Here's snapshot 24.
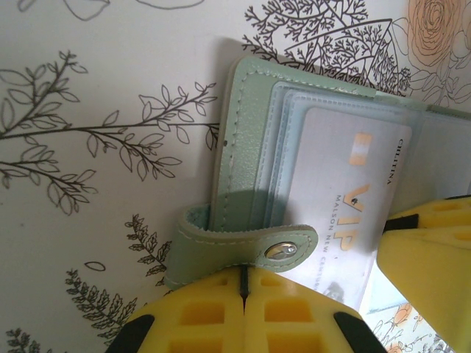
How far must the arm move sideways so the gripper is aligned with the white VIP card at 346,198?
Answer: Around 3.6 cm to the right.
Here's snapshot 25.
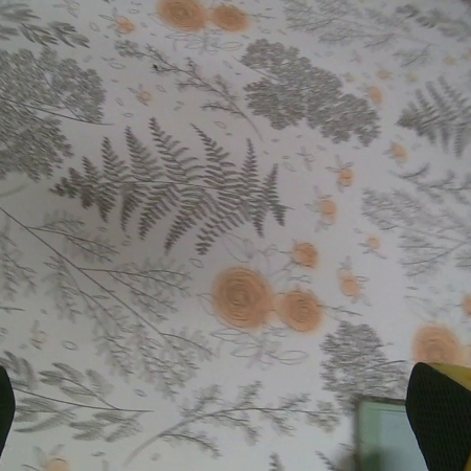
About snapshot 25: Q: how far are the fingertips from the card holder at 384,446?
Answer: Approximately 20.8 cm.
